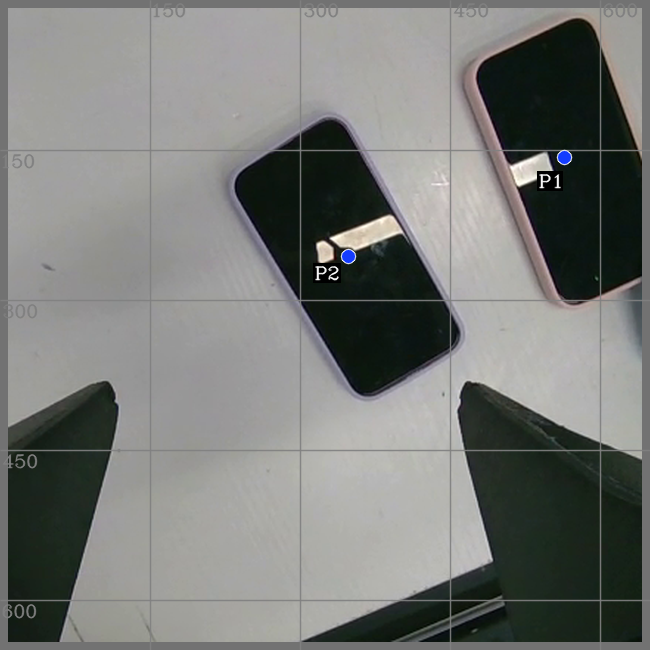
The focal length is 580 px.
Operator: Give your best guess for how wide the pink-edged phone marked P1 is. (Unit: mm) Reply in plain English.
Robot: Edge to edge, the pink-edged phone marked P1 spans 75 mm.
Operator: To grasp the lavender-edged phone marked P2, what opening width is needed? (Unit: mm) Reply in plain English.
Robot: The lavender-edged phone marked P2 measures 69 mm across.
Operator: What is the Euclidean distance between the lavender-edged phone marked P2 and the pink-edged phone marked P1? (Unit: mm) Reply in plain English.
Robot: Measured in 3D, the distance from the lavender-edged phone marked P2 to the pink-edged phone marked P1 is 130 mm.
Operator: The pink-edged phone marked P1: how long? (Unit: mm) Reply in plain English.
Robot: The actual length of the pink-edged phone marked P1 is close to 147 mm.
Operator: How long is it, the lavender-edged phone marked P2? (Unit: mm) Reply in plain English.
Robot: A ruler laid along the lavender-edged phone marked P2 would read about 144 mm.
